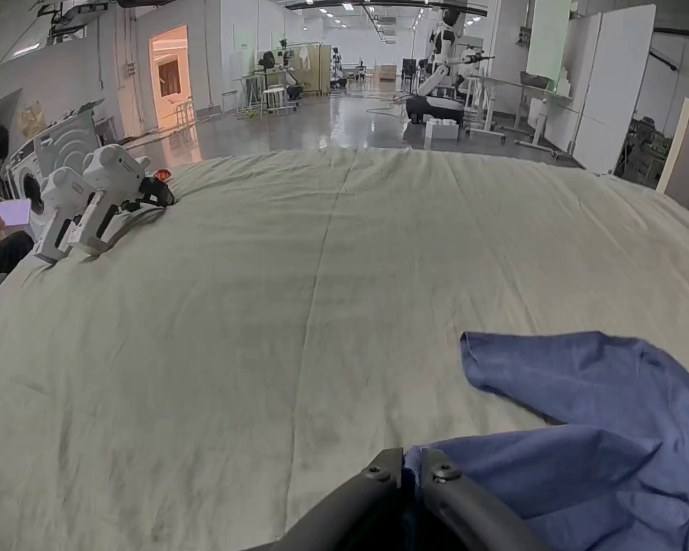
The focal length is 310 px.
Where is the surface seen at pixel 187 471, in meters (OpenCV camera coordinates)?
(-0.122, 0.133, 0.179)

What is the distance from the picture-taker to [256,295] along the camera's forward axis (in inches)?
12.95

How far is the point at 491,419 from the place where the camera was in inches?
7.58

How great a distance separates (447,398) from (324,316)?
13.7cm

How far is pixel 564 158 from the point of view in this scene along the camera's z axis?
265.0 centimetres

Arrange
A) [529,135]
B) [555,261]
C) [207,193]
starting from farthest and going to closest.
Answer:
[529,135]
[207,193]
[555,261]

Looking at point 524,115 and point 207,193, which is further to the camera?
point 524,115

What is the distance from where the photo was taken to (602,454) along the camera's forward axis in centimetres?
11.9

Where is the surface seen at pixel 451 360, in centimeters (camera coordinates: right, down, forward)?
(8.8, 7.1, 24.1)

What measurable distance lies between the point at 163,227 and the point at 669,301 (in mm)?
827

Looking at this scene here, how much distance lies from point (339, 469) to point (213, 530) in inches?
3.89

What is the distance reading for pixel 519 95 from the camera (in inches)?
143.80

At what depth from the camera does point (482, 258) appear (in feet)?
1.172

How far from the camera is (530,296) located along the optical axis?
29.7 centimetres

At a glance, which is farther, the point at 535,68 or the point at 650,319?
the point at 535,68

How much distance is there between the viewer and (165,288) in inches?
14.05

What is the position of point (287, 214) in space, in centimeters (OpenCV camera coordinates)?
(-9.1, -9.6, 48.3)

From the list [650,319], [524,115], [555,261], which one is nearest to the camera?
[650,319]

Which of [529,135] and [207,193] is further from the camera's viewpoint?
[529,135]

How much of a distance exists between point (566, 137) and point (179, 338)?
387.2cm

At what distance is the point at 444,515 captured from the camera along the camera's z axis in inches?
2.40

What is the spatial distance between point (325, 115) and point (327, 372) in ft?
15.851

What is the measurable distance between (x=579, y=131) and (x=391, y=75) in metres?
4.425
